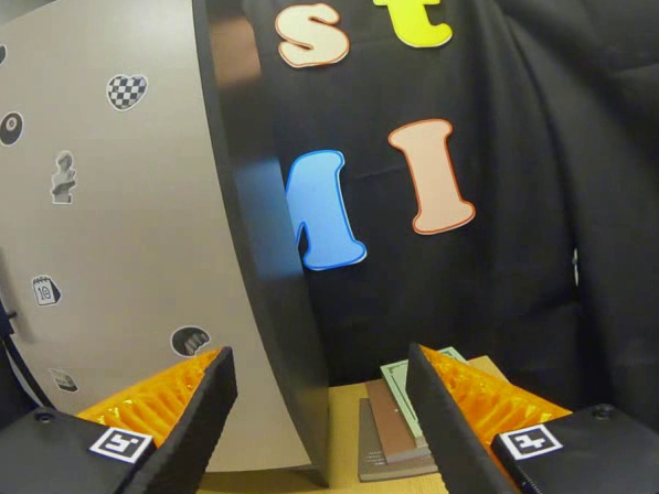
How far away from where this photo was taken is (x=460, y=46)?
2.548 feet

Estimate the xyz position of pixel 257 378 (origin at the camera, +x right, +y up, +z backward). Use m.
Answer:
(-0.078, -0.170, -0.366)

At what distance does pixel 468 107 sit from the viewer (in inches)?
31.28

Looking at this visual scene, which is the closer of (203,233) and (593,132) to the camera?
(203,233)

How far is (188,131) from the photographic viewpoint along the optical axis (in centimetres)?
30.9

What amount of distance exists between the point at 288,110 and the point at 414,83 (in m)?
0.339

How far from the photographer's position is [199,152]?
0.314 m

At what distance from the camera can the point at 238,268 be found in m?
0.340

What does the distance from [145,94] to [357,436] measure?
0.690 m

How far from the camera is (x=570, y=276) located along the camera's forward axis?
2.312 ft

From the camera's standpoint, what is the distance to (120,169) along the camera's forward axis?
31.0cm

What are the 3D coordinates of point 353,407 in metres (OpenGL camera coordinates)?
(0.052, -0.382, -0.667)

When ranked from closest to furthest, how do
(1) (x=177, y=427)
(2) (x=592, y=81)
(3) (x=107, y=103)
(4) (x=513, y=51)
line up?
(1) (x=177, y=427) < (3) (x=107, y=103) < (2) (x=592, y=81) < (4) (x=513, y=51)

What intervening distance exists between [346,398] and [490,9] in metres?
1.197

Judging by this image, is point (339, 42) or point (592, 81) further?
point (339, 42)

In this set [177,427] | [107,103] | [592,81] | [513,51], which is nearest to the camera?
[177,427]

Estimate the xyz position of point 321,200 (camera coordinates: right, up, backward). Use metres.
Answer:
(-0.017, 0.119, -0.785)

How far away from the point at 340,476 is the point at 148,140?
0.628 m

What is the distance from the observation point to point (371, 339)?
84.8 centimetres

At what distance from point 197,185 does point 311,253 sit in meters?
0.486

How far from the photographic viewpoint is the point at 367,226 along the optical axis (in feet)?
2.695

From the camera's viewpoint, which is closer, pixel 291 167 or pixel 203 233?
pixel 203 233

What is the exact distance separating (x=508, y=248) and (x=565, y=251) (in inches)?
6.02
